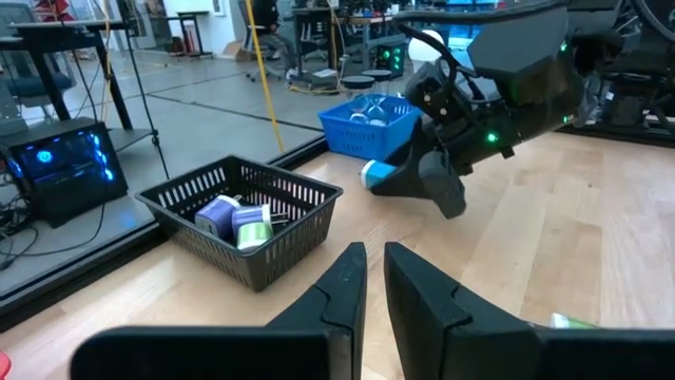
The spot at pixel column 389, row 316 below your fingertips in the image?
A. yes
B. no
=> A. yes
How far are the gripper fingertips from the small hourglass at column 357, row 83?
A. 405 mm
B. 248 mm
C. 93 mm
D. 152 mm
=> A. 405 mm
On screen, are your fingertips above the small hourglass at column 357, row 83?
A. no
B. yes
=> A. no
